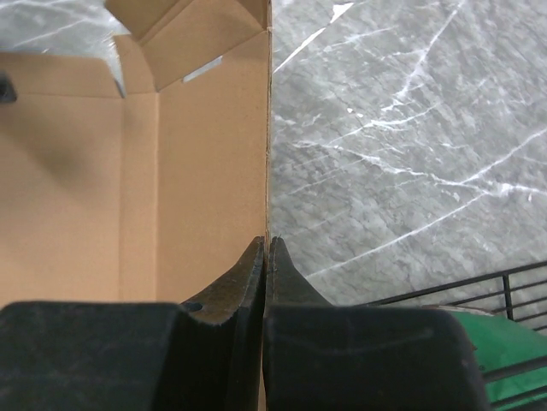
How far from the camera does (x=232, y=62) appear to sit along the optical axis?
168 millimetres

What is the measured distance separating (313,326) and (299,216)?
25.8cm

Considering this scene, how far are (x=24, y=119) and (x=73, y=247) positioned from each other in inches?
3.95

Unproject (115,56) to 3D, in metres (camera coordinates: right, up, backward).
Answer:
(-0.128, 0.115, -0.260)

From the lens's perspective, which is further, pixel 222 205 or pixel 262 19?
pixel 222 205

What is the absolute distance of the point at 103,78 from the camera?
0.25 metres

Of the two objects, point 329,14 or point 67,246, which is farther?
point 329,14

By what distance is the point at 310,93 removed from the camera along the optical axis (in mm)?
293

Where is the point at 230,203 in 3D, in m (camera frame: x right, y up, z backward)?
(-0.026, 0.000, -0.176)

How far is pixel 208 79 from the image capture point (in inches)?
7.41

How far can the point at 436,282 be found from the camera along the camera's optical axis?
313mm

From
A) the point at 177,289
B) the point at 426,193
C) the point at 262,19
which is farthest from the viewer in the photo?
the point at 426,193

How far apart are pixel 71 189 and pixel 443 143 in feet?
1.05

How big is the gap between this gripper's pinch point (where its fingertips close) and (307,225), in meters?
0.14

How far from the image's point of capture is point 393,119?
307 mm

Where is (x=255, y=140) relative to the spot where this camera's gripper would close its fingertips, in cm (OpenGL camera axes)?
(-0.6, 4.8, -0.8)

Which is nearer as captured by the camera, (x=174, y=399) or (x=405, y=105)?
(x=174, y=399)

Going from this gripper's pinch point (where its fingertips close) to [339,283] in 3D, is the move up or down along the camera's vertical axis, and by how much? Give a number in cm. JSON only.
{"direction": "down", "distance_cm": 5.2}

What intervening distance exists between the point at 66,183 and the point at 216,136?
143mm

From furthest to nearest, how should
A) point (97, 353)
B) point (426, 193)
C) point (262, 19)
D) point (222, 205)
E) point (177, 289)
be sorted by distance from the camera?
point (426, 193)
point (177, 289)
point (222, 205)
point (262, 19)
point (97, 353)

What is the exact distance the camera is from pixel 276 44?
288mm

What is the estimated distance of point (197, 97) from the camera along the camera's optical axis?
0.20 m

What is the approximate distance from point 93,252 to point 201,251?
0.346 feet

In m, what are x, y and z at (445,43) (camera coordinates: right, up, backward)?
(0.159, 0.153, -0.318)

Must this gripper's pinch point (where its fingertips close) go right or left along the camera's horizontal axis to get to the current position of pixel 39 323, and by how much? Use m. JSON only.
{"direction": "left", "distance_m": 0.018}

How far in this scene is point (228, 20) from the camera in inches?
6.20

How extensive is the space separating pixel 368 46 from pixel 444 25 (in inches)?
3.28
